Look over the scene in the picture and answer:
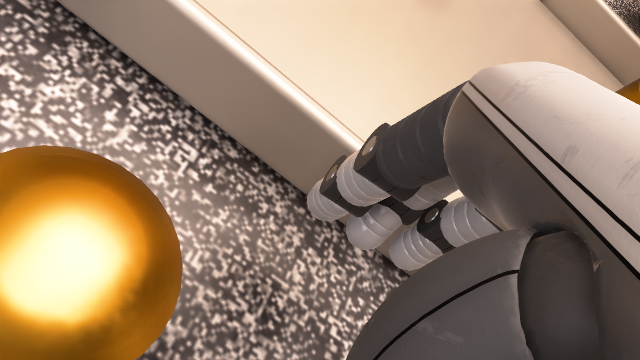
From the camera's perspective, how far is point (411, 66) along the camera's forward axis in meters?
0.443

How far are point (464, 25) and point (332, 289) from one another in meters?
0.290

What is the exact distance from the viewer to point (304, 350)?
30.6 centimetres

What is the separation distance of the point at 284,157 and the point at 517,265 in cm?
23.4

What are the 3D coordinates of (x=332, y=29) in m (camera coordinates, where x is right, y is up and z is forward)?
(0.008, 0.101, 0.407)

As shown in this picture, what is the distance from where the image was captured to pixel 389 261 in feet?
1.204

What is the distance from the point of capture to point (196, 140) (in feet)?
1.056

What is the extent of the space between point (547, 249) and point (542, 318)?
1.3 centimetres

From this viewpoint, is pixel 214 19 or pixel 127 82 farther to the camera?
pixel 127 82

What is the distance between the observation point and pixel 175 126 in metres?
0.318

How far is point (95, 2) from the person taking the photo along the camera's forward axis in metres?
0.294

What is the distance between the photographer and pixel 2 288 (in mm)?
170

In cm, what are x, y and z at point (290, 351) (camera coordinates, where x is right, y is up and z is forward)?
(-1.5, -8.6, 30.1)

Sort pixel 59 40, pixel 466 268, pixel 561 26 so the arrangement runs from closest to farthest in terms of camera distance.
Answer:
pixel 466 268 < pixel 59 40 < pixel 561 26

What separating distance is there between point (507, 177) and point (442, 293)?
1.32 inches

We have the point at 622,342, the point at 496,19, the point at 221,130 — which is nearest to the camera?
the point at 622,342

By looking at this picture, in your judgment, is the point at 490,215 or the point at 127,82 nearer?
the point at 490,215

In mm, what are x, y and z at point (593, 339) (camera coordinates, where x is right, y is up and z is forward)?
(41, -24, 92)

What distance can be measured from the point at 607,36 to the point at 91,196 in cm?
60.0

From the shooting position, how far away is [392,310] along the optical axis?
0.114 metres

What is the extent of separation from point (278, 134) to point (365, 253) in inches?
3.67

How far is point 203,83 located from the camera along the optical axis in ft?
1.012
